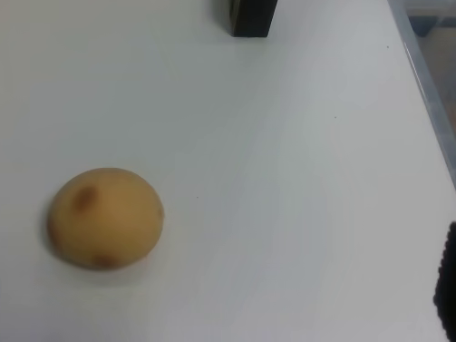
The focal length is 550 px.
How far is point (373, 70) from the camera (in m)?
0.503
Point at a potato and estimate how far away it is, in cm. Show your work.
Position in the image: (105, 218)
Endpoints: (47, 219), (163, 219)
Apparent size = 163 − 47 = 116 px
Physical size ≈ 7.6 cm
Depth = focal length × physical size ÷ apparent size = 550 × 7.6 ÷ 116 = 36.0 cm
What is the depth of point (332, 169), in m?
0.437
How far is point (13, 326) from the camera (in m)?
0.346
